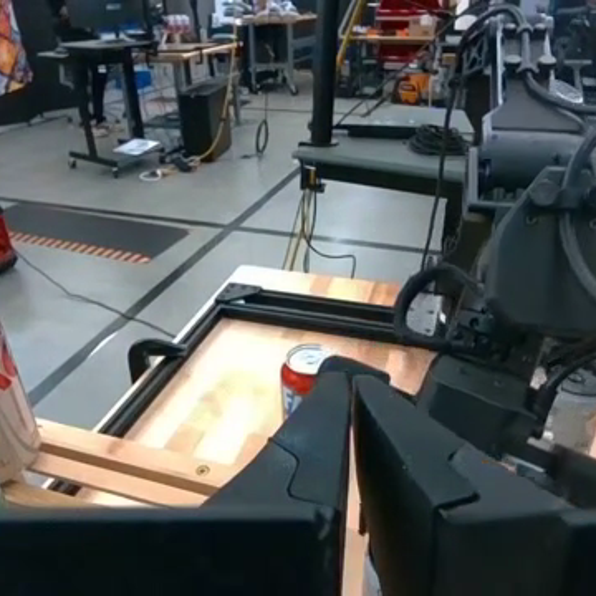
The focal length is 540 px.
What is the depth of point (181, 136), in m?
4.758
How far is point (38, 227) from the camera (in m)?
3.352
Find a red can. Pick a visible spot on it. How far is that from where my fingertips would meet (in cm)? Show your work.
Where the fingertips would meet: pixel (350, 396), depth ≈ 11.0 cm
Red can: pixel (305, 356), depth ≈ 56.0 cm
Forward = object depth − fingertip depth = 56.0 − 11.0 = 45.0 cm
Right of the fingertips ≈ -0.6 cm
Down from the fingertips ≈ 3.7 cm
Distance = √(forward² + right² + down²) = √(45.0² + (-0.6)² + 3.7²) = 45.2 cm
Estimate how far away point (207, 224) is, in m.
3.374
